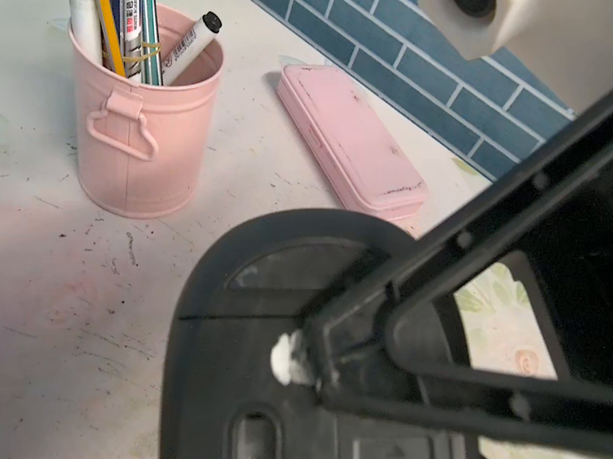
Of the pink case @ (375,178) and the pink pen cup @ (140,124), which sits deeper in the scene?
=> The pink case is more distant.
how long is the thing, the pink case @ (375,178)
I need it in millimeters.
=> Around 199 millimeters, longest side.
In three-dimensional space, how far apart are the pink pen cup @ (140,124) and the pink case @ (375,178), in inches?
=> Best guess: 8.7 inches.
